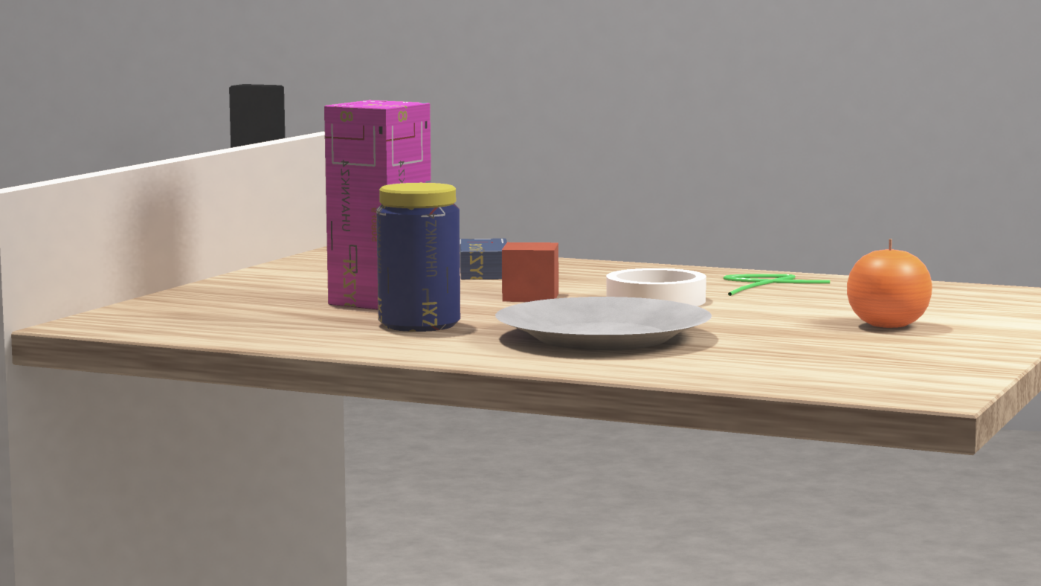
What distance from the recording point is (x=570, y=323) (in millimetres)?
1961

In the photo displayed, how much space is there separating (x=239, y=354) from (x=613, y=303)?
34.9cm

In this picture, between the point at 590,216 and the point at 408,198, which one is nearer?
the point at 408,198

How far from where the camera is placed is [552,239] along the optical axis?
17.670ft

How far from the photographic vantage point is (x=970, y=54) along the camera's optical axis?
16.578 ft

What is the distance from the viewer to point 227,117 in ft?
18.234

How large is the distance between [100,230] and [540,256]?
0.413 m

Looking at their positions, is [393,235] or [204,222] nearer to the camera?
[393,235]

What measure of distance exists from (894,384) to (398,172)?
0.551 metres

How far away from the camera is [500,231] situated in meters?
5.417

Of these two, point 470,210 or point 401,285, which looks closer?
point 401,285

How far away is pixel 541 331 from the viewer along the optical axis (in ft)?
6.029

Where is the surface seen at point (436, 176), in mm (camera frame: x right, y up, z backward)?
(-206, 286, -5438)

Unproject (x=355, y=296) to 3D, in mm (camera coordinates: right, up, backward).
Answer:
(-154, -3, -2070)

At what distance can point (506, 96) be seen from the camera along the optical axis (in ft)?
17.580

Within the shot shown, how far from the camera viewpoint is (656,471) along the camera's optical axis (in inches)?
188.60

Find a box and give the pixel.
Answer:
[481, 258]

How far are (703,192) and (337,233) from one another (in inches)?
128.33
